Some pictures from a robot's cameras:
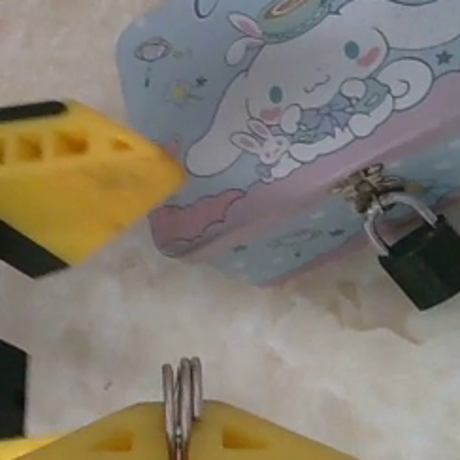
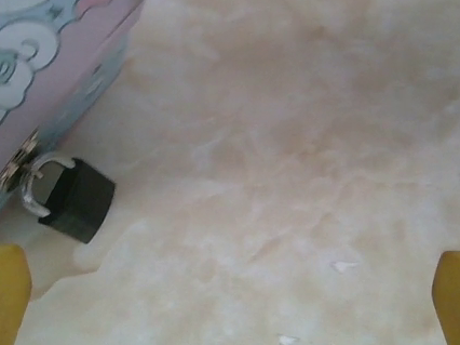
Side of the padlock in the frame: left.
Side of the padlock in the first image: right.
